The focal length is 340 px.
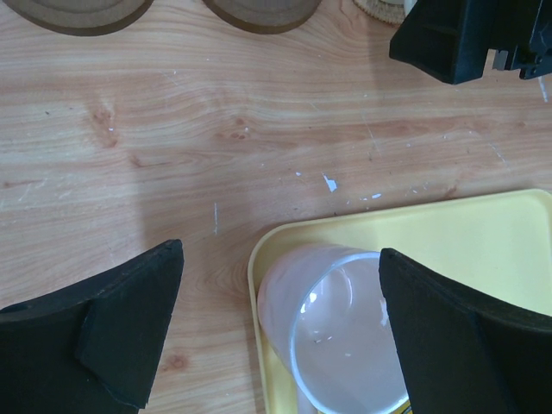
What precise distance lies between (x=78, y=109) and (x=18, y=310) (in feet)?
0.615

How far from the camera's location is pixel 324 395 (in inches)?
7.01

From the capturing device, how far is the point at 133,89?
22.8cm

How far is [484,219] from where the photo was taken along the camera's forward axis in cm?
30.5

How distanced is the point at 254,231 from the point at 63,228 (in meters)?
0.126

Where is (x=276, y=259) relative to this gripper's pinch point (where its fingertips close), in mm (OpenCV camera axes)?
(-3, 17, 92)

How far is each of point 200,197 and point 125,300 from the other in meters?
0.149

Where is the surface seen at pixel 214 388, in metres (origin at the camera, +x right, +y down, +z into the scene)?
(-0.048, 0.128, 0.240)

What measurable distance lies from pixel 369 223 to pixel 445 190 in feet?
0.279

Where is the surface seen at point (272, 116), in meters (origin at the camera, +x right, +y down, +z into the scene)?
(-0.006, -0.071, 0.255)

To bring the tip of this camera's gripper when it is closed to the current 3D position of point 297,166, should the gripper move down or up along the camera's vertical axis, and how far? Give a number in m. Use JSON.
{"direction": "up", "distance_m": 0.052}

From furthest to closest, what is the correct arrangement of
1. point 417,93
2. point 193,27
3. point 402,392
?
point 417,93
point 193,27
point 402,392

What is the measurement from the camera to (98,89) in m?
0.222

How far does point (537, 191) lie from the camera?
1.025 feet

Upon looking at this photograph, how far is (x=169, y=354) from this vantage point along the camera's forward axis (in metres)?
0.232

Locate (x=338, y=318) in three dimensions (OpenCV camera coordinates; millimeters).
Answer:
(44, 84, 259)

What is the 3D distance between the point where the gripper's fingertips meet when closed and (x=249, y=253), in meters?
0.103

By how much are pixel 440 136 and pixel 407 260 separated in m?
0.218

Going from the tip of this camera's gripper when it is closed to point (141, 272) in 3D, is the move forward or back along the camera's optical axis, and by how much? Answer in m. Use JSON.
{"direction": "back", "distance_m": 0.044}

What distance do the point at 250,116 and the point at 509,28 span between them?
161 millimetres

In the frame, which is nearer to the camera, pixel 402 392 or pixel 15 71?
pixel 402 392

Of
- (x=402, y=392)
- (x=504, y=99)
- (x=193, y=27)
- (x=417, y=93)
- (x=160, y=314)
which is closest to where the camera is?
(x=160, y=314)

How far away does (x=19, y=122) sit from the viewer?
0.209 metres

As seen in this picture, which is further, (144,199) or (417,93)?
(417,93)

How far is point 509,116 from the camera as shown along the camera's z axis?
1.050ft

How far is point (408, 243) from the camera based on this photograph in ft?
0.930
